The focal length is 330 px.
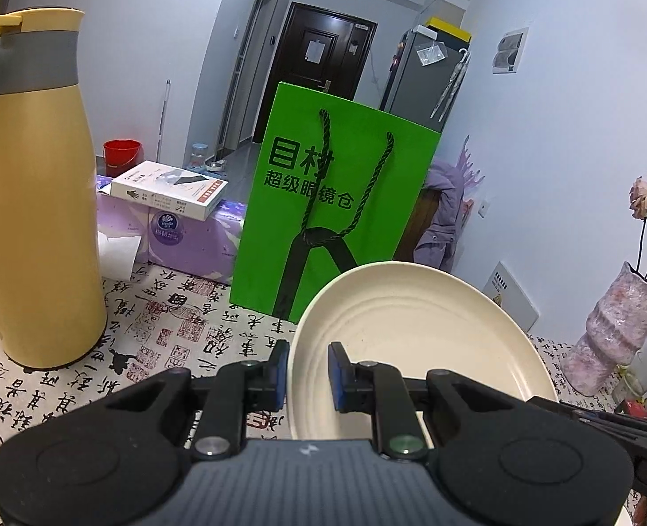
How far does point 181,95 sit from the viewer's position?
2.120m

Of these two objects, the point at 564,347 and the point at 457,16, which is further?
the point at 457,16

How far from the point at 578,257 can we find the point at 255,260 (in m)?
1.140

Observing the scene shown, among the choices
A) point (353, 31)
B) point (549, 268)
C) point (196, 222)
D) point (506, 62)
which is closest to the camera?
point (196, 222)

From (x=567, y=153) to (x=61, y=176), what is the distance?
1.554 m

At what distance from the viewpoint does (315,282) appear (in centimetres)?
38.5

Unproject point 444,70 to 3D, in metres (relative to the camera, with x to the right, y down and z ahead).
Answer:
(1.043, -1.637, 2.345)

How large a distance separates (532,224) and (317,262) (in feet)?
4.222

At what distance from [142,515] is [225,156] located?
146.42 inches

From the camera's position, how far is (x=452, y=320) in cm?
21.8

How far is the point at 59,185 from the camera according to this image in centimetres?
17.9

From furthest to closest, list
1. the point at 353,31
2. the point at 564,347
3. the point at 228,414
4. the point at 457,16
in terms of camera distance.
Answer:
1. the point at 353,31
2. the point at 457,16
3. the point at 564,347
4. the point at 228,414

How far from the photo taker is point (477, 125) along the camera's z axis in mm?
1964

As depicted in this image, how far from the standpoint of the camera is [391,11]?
3413 millimetres

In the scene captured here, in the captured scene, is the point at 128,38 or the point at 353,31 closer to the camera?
the point at 128,38

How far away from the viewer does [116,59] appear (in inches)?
75.41

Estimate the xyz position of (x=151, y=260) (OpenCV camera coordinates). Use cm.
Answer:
(-23.5, -0.4, 41.1)

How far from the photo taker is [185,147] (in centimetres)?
234.4

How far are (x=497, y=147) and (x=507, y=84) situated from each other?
0.457 metres

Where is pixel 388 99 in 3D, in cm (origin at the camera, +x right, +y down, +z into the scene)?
(56.9, -139.9, 255.7)

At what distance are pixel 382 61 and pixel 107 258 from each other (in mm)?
4520

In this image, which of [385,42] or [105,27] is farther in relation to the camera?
[385,42]

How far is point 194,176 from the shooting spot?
0.403 m
